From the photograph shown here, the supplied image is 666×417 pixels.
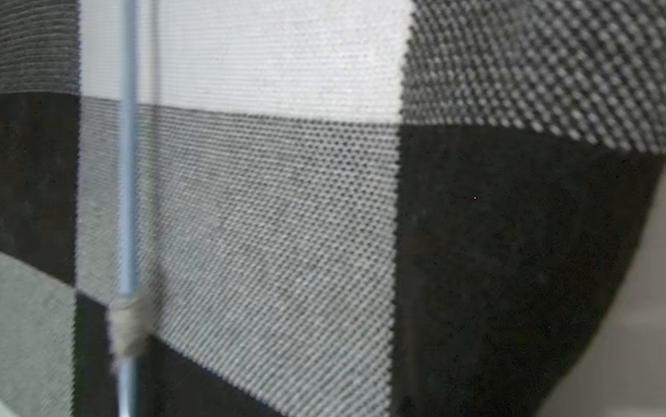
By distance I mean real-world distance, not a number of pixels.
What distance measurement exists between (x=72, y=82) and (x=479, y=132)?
177mm

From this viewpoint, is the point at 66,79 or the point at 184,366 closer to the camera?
the point at 184,366

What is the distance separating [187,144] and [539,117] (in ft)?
0.349

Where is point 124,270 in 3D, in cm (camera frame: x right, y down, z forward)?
(-6.3, 1.7, 17.6)

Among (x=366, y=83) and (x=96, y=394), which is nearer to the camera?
(x=366, y=83)

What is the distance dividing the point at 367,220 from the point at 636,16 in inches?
2.43

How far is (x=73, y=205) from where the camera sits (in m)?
0.211

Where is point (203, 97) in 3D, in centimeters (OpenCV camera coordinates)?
(-3.3, -2.9, 13.9)

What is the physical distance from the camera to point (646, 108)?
5.9 centimetres

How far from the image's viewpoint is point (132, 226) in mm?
173

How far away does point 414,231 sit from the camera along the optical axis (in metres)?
0.087

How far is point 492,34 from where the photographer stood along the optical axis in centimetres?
7.1

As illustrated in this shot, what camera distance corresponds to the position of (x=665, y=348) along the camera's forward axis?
7.3cm

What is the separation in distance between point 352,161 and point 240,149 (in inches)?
1.51

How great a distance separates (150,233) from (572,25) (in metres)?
0.141

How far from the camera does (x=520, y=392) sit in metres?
0.076

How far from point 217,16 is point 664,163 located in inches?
4.40

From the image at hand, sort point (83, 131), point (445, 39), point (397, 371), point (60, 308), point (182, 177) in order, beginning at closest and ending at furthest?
point (445, 39) < point (397, 371) < point (182, 177) < point (83, 131) < point (60, 308)

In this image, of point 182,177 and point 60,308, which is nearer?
point 182,177

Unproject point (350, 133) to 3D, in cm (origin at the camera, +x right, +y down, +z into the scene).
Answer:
(0.4, -1.5, 10.1)

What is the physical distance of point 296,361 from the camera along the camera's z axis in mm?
122

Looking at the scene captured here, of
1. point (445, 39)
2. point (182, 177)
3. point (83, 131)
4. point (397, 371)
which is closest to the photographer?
point (445, 39)

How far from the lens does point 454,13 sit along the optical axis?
7.6cm
